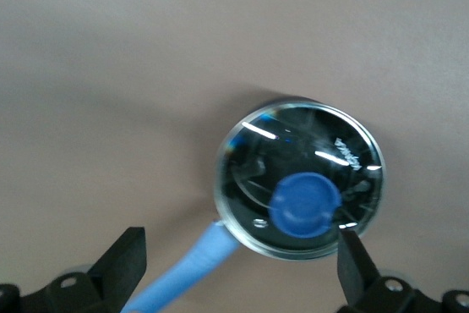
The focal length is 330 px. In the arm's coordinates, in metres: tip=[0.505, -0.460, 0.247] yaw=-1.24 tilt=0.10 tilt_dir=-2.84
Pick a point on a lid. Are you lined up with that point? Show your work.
Lid: at (300, 176)
Where the gripper would land: (253, 154)
Error right in the image ≈ 0.042 m
Error up in the image ≈ -0.007 m
Image right, in the arm's axes = (cos(yaw), sin(yaw)) = (cos(-1.24), sin(-1.24)) = (0.325, -0.946)
Image up, in the arm's axes = (-sin(yaw), cos(yaw)) = (0.946, 0.325)
Move = error right × image right + error up × image up = 0.042 × (0.325, -0.946) + (-0.007) × (0.946, 0.325) = (0.007, -0.042) m
New position = tip + move = (0.505, -0.460) + (0.007, -0.042) = (0.512, -0.502) m
Distance to move = √(0.007² + (-0.042)²) = 0.043 m
Lined up (within 0.02 m)? 0.043 ≥ 0.02, so no
